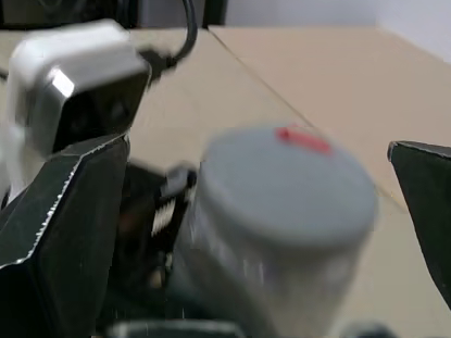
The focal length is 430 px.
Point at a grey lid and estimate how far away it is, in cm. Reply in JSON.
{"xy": [286, 191], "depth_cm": 10.8}
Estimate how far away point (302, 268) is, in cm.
10.1
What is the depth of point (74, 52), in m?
0.14
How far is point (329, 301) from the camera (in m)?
0.11
